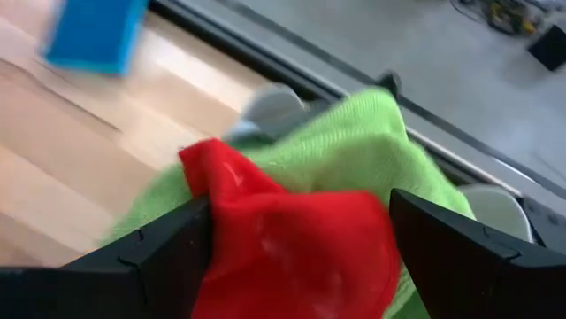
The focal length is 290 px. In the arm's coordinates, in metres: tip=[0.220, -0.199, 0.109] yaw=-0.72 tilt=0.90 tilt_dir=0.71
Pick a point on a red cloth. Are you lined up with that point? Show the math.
Red cloth: pixel (292, 239)
Where the gripper would land, going straight down: (309, 205)
Gap right in the image ≈ -0.009 m
Gap up in the image ≈ -0.014 m
Image right, in the arm's axes = (cos(yaw), sin(yaw)) = (cos(-0.72), sin(-0.72)) = (0.752, -0.659)
Image up, in the arm's axes = (-sin(yaw), cos(yaw)) = (0.659, 0.752)
Move = gap right × image right + gap up × image up = -0.009 × (0.752, -0.659) + (-0.014) × (0.659, 0.752) = (-0.016, -0.005) m
Goal = tip + move = (0.220, -0.199) + (-0.016, -0.005) = (0.204, -0.204) m
Length of the move = √((-0.016)² + (-0.005)²) = 0.017 m
Lined up (within 0.02 m)? 0.017 < 0.02, so yes
